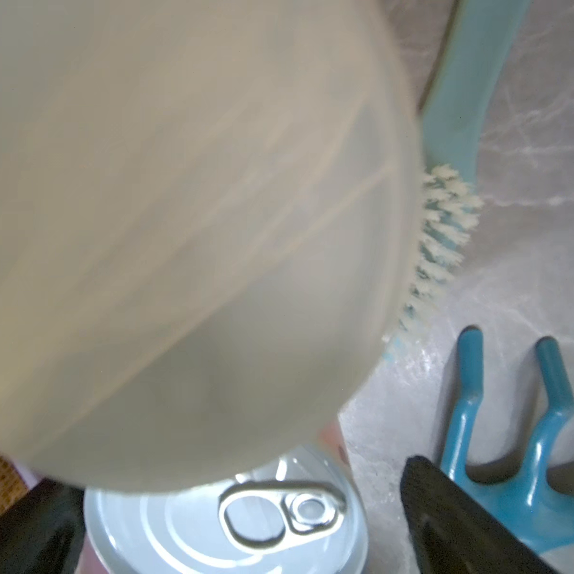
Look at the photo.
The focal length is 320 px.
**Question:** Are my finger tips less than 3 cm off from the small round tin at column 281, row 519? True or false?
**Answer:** True

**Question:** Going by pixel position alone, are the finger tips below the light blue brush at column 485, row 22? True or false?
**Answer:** True

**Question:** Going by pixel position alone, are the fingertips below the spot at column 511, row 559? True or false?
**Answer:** False

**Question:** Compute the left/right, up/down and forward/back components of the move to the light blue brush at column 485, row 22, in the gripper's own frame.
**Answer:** Right 7.4 cm, up 11.2 cm, forward 6.1 cm

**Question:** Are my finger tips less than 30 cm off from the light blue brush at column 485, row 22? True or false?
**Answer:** True

